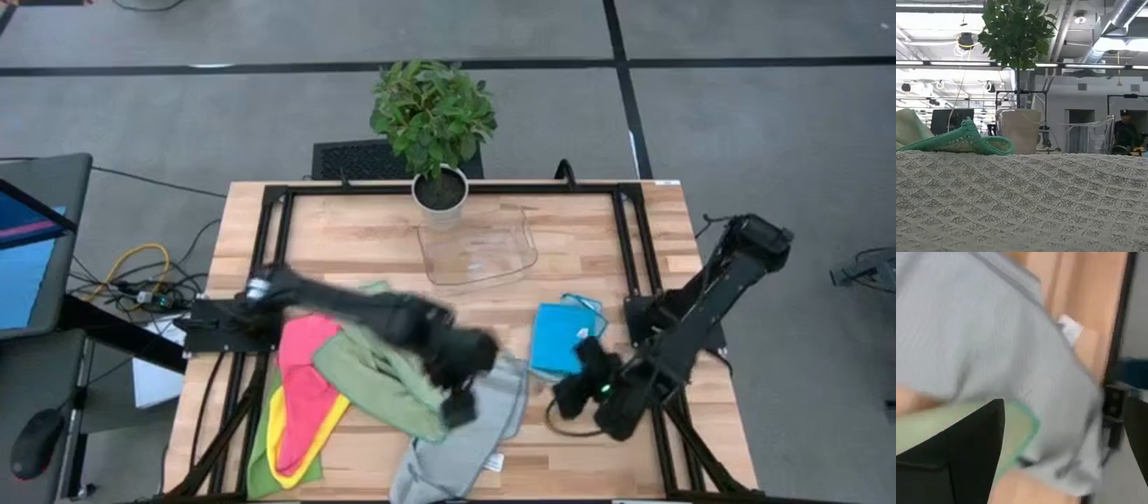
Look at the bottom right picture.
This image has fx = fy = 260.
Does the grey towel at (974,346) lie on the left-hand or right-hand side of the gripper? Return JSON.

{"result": "left"}

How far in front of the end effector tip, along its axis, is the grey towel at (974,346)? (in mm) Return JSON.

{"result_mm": 182}

